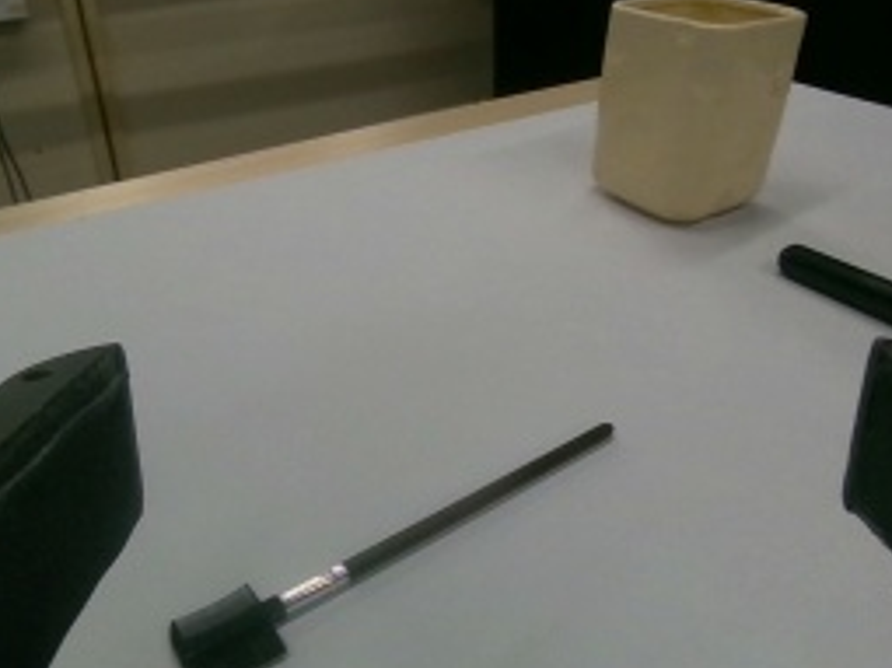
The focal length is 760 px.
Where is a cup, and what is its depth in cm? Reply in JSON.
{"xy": [701, 47], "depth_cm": 36.8}
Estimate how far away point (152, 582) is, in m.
0.223
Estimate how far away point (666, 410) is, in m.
0.289
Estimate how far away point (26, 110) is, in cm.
134.1
